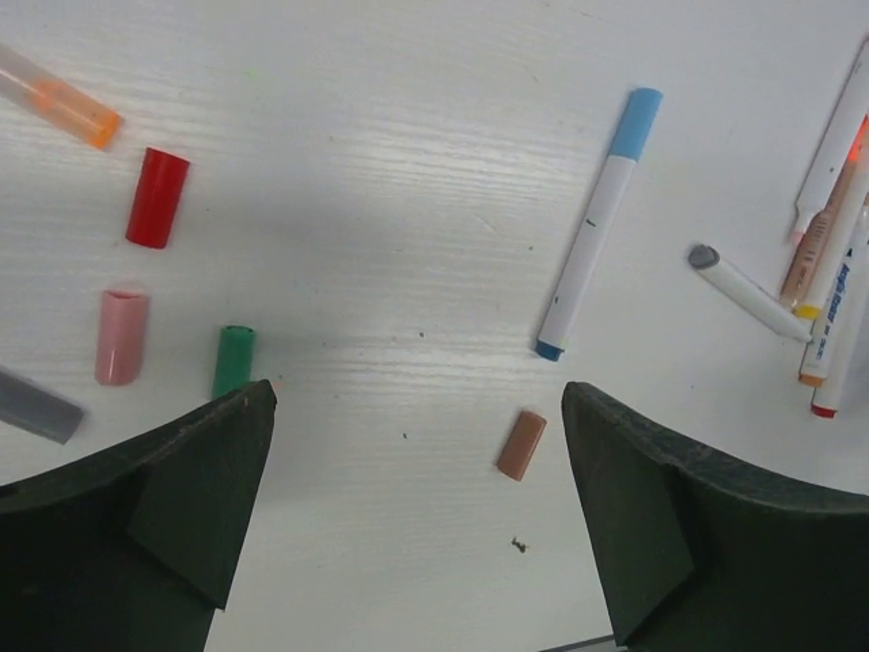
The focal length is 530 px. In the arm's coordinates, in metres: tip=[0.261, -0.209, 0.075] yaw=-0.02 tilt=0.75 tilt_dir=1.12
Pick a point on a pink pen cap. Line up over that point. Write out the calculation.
Pink pen cap: at (125, 306)
Spot straight below the gripper: (361, 340)
Gap right in the picture ≈ -0.079 m
Gap up in the picture ≈ 0.020 m
Picture right, in the arm's axes = (cos(yaw), sin(yaw)) = (cos(-0.02), sin(-0.02)) = (1.000, -0.020)
Picture up, in the arm's axes = (-sin(yaw), cos(yaw)) = (0.020, 1.000)
Move = gap right × picture right + gap up × picture up = -0.079 × (1.000, -0.020) + 0.020 × (0.020, 1.000) = (-0.079, 0.022) m
Target = tip + move = (0.261, -0.209) + (-0.079, 0.022) = (0.182, -0.187) m
Length of the move = √((-0.079)² + 0.022²) = 0.082 m
Lined up already (within 0.02 m)? 0.082 ≥ 0.02, so no
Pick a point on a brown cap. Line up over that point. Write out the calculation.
Brown cap: at (530, 427)
Spot straight below the gripper: (361, 340)
Gap right in the picture ≈ 0.077 m
Gap up in the picture ≈ -0.047 m
Picture right, in the arm's axes = (cos(yaw), sin(yaw)) = (cos(-0.02), sin(-0.02)) = (1.000, -0.020)
Picture up, in the arm's axes = (-sin(yaw), cos(yaw)) = (0.020, 1.000)
Move = gap right × picture right + gap up × picture up = 0.077 × (1.000, -0.020) + (-0.047) × (0.020, 1.000) = (0.076, -0.049) m
Target = tip + move = (0.261, -0.209) + (0.076, -0.049) = (0.337, -0.258) m
Length of the move = √(0.076² + (-0.049)²) = 0.090 m
Lined up already (within 0.02 m)? 0.090 ≥ 0.02, so no
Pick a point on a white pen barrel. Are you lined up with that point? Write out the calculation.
White pen barrel: at (607, 193)
Spot straight below the gripper: (361, 340)
Gap right in the picture ≈ 0.108 m
Gap up in the picture ≈ 0.057 m
Picture right, in the arm's axes = (cos(yaw), sin(yaw)) = (cos(-0.02), sin(-0.02)) = (1.000, -0.020)
Picture up, in the arm's axes = (-sin(yaw), cos(yaw)) = (0.020, 1.000)
Move = gap right × picture right + gap up × picture up = 0.108 × (1.000, -0.020) + 0.057 × (0.020, 1.000) = (0.109, 0.055) m
Target = tip + move = (0.261, -0.209) + (0.109, 0.055) = (0.370, -0.154) m
Length of the move = √(0.109² + 0.055²) = 0.122 m
Lined up (within 0.02 m)? 0.122 ≥ 0.02, so no
